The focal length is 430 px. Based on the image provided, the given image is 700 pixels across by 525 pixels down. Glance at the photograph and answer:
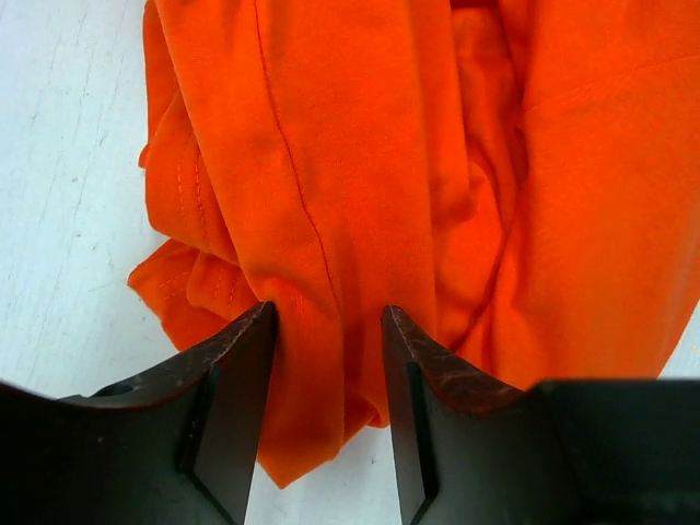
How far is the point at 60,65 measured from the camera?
19.3 centimetres

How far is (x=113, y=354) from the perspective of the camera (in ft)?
0.631

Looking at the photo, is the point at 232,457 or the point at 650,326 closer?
the point at 232,457

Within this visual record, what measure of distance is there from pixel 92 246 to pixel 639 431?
0.692 ft

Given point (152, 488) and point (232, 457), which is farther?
point (232, 457)

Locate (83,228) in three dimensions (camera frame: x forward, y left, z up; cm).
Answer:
(19.3, 11.7, 1.7)

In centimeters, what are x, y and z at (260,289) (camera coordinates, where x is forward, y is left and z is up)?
(14.1, 2.7, -0.7)

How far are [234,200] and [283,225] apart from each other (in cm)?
1.7

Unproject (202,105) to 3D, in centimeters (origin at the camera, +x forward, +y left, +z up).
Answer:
(12.7, 4.1, 4.8)

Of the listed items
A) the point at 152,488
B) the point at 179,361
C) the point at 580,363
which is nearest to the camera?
the point at 152,488

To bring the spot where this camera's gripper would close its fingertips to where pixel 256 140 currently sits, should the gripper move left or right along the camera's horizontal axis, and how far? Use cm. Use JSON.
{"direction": "left", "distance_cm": 2.0}

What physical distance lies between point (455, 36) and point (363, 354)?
128mm

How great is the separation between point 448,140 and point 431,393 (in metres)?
0.106

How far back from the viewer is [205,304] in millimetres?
175

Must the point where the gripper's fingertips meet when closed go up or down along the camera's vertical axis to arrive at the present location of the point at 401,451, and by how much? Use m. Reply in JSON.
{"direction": "down", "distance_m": 0.028}

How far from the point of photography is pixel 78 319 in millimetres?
193

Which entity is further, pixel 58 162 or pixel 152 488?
pixel 58 162

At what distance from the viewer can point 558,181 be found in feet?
0.462

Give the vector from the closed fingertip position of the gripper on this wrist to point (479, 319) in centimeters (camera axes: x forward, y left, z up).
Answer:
(0.8, -5.6, -0.3)

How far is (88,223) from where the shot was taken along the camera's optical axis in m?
0.193

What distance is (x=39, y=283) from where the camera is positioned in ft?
0.634

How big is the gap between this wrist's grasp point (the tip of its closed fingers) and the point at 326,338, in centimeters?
1.0

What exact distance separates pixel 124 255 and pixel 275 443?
0.108 meters

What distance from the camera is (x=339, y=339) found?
5.64 inches

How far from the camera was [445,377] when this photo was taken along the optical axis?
0.274ft

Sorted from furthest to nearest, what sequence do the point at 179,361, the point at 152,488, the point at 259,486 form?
the point at 259,486, the point at 179,361, the point at 152,488

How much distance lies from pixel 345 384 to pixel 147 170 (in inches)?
3.96
